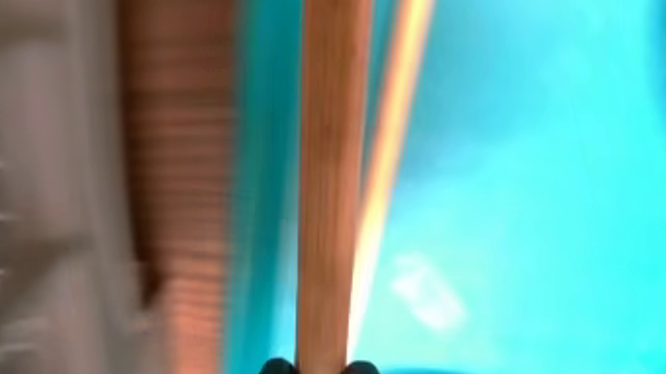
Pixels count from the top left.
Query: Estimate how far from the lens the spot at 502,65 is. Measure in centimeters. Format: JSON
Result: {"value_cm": 18.0}
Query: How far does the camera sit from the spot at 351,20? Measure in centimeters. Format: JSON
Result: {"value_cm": 7.2}
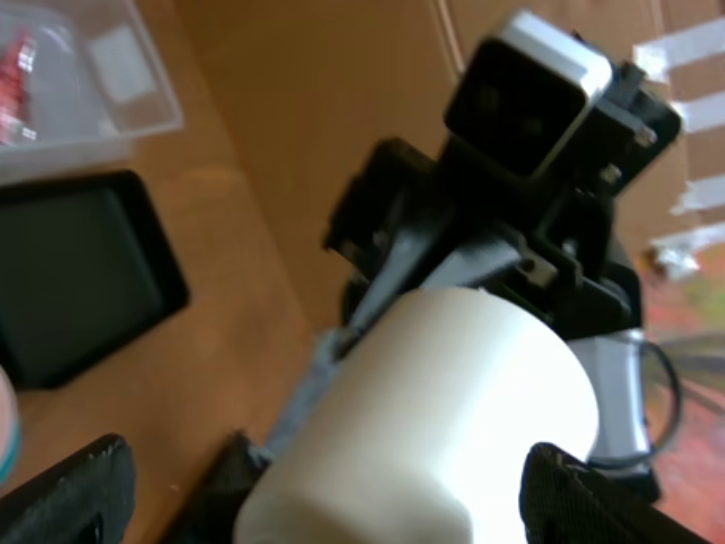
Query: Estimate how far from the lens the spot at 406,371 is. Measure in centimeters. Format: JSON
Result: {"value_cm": 12.9}
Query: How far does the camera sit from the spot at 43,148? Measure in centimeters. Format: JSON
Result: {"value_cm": 43.2}
